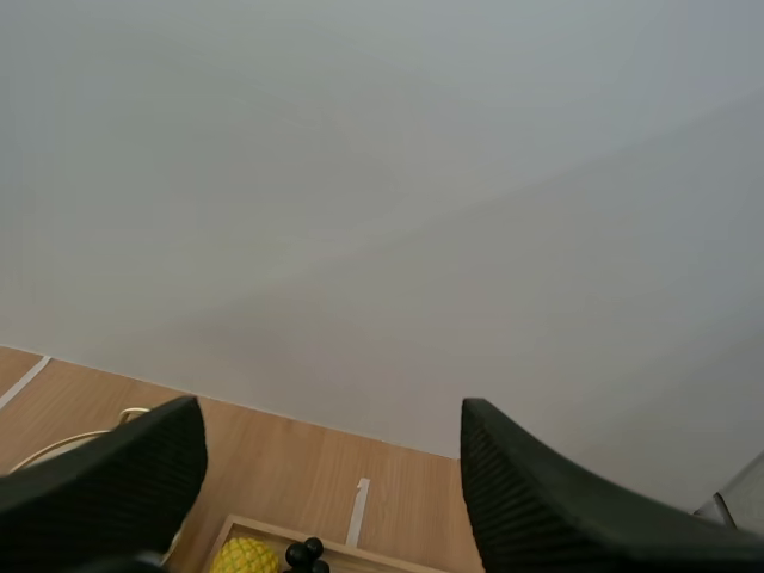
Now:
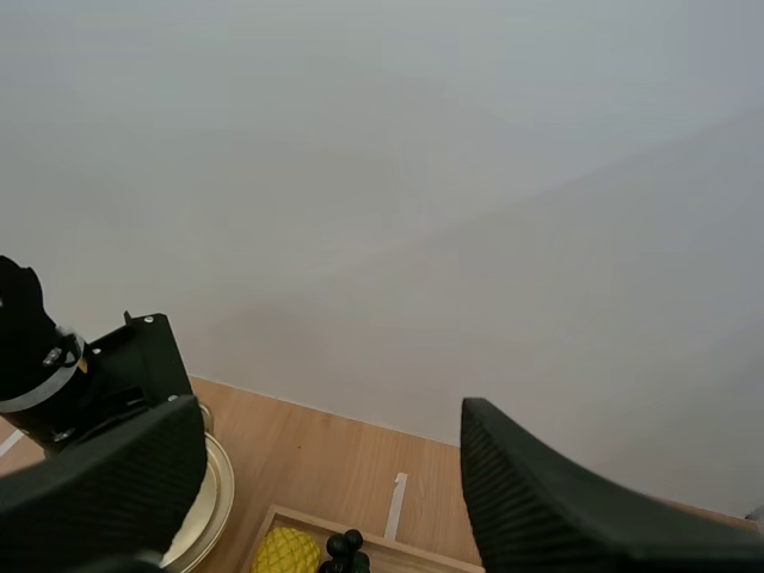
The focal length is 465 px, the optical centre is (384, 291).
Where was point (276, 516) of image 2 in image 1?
[233, 526]
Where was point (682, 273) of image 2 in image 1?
[635, 278]
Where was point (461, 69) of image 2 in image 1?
[420, 72]
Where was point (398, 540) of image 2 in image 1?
[359, 547]
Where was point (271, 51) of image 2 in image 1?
[228, 48]
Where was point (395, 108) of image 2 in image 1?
[355, 109]
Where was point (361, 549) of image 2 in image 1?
[321, 558]
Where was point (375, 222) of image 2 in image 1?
[336, 224]
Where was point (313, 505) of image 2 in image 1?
[273, 513]
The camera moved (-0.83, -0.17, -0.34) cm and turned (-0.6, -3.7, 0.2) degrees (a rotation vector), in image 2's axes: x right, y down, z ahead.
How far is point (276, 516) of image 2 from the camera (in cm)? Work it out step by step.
Same point in image 1: (233, 526)
Lens distortion: small
With the camera's turn undone = (233, 526) rotated by (0.6, 3.7, -0.2) degrees = (267, 516)
Shift in x = 267 − 276 = -9 px, too small to triangulate
Depth by eye ≈ 47.8 cm
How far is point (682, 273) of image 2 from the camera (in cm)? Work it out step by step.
Same point in image 1: (635, 278)
Lens distortion: small
With the camera's turn undone = (635, 278) rotated by (0.6, 3.7, -0.2) degrees = (675, 272)
Shift in x = 675 − 682 = -7 px, too small to triangulate
Depth by eye ≈ 38.9 cm
